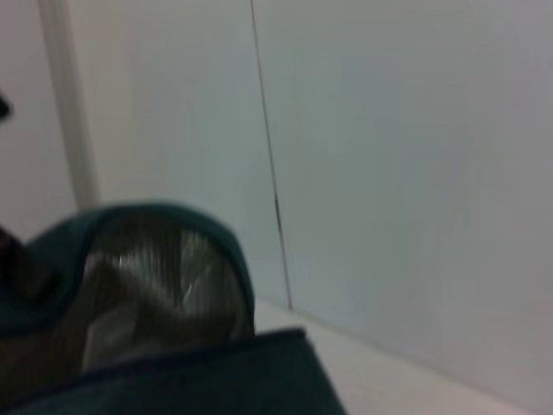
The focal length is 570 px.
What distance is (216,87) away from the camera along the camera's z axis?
699 mm

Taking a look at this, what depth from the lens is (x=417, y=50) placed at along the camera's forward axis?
42.6 centimetres

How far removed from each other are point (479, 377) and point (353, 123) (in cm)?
23.2

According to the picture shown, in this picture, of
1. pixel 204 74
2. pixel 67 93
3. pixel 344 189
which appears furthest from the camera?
pixel 67 93

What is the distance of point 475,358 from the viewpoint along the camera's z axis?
1.487 ft

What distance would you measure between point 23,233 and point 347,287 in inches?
36.17

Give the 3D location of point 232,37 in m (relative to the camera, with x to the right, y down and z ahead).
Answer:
(-0.049, -0.190, 0.642)

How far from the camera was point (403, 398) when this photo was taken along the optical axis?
1.590 ft

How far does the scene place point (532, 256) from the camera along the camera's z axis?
389 mm

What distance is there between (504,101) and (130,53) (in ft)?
2.182

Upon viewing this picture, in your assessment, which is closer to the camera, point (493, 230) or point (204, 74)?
point (493, 230)

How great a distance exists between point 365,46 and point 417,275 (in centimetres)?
19.4

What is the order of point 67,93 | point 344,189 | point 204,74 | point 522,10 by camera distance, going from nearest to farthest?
point 522,10 → point 344,189 → point 204,74 → point 67,93

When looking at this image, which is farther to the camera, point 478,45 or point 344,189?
point 344,189

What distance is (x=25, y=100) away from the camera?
1.216 metres

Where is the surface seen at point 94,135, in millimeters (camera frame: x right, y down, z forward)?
(-353, -141, 1126)

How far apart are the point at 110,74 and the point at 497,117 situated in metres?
0.765

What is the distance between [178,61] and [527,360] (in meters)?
0.561

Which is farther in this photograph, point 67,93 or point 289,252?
point 67,93

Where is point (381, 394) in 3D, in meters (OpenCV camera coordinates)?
(0.090, 0.161, 0.495)

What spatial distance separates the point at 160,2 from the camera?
2.538 ft

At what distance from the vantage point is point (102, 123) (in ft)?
3.533

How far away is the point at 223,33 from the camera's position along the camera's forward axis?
657mm
